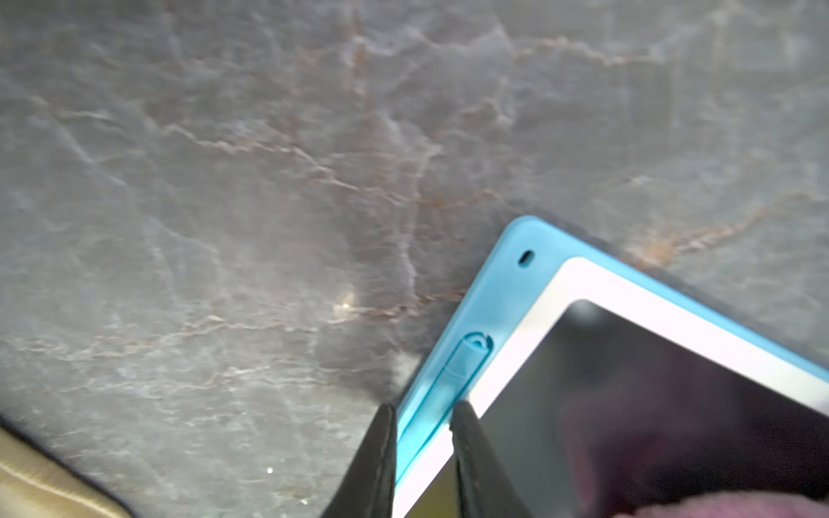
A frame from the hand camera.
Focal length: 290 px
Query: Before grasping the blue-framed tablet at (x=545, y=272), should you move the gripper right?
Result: yes
